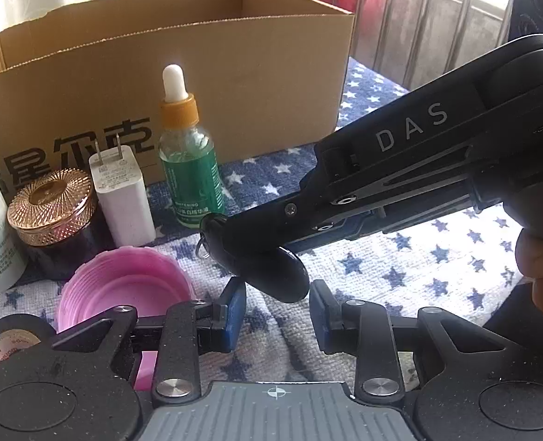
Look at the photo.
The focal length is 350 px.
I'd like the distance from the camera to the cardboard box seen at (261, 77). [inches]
approx. 9.1 inches
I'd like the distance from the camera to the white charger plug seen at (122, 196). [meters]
approx. 0.181 meters
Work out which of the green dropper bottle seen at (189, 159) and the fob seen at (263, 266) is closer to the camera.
the fob
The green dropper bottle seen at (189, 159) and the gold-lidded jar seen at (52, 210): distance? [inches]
approx. 3.3 inches
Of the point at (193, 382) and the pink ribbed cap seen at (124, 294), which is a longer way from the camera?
the pink ribbed cap seen at (124, 294)
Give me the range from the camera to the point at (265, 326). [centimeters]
approx. 16.7 centimeters
